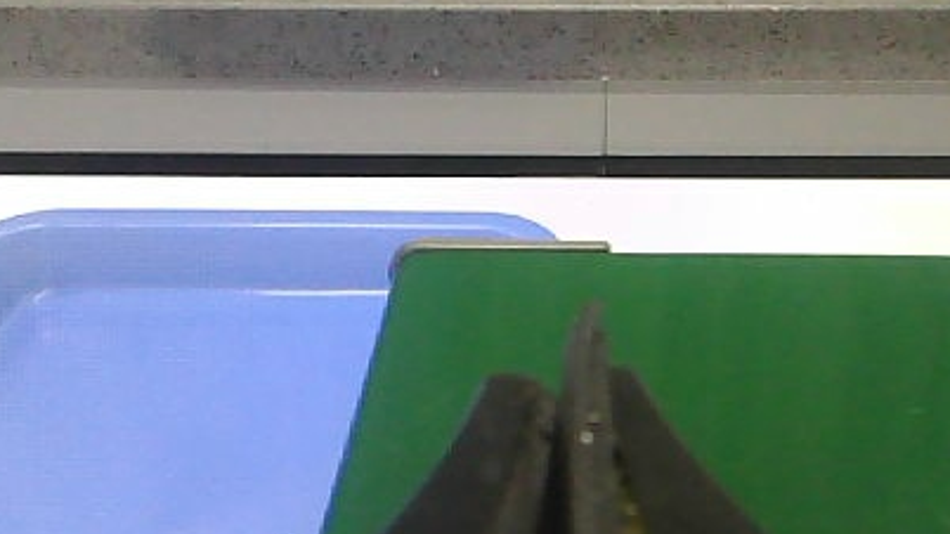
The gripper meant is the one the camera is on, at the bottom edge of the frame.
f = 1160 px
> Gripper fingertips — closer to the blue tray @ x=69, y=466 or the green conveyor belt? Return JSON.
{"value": "green conveyor belt"}
